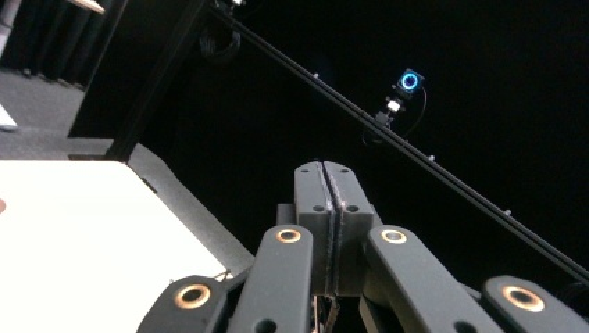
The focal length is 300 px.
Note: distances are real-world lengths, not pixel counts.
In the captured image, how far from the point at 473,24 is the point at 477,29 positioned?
0.082ft

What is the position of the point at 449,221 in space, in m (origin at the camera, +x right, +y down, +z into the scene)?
(0.548, 0.193, 1.061)

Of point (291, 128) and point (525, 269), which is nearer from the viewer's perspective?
point (525, 269)

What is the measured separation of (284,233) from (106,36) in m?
2.60

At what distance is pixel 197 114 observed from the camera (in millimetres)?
1555

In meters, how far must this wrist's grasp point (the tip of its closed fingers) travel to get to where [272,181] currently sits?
1.26

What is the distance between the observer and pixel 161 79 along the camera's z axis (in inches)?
57.90

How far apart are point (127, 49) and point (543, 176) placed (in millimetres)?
1684

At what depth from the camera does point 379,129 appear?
1.11m

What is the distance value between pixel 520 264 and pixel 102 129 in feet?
6.03

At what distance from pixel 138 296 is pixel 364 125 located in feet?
3.09

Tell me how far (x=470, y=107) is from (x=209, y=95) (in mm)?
1157

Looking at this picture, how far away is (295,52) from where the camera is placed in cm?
131.6

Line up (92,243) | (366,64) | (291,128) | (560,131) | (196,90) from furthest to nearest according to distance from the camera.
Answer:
1. (196,90)
2. (291,128)
3. (366,64)
4. (560,131)
5. (92,243)

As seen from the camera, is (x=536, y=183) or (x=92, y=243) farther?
(x=536, y=183)

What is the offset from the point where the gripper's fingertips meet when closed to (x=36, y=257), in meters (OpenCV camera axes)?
(-0.307, 0.097, 0.232)

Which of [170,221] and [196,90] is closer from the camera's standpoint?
[170,221]

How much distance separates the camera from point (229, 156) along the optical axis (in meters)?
1.47

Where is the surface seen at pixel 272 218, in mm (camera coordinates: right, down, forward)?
(-97, 234, 1369)

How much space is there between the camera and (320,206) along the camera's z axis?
0.08m

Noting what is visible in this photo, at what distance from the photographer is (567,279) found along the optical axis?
0.93 m

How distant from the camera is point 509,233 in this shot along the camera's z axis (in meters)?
0.98

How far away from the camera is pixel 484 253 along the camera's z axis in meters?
1.02

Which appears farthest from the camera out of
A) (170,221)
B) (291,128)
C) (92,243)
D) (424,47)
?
(291,128)

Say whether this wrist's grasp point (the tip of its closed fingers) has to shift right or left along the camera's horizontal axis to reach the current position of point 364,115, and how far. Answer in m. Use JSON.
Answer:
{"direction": "right", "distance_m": 0.254}

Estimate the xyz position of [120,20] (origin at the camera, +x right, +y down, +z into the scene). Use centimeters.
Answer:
(-72.4, -61.1, 124.2)

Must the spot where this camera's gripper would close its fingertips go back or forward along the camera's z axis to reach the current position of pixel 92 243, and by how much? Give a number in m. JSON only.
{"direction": "forward", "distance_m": 0.292}
